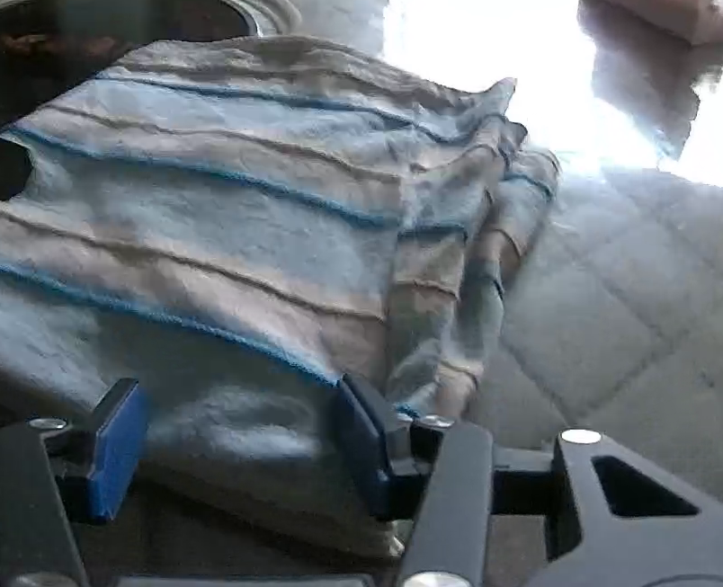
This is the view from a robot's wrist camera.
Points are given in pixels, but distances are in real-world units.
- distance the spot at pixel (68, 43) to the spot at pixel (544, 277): 32.4 cm
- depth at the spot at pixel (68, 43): 37.5 cm
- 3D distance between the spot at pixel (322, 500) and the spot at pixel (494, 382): 7.5 cm
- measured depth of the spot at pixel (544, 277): 24.2 cm
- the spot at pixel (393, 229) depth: 21.4 cm
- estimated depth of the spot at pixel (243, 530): 16.2 cm
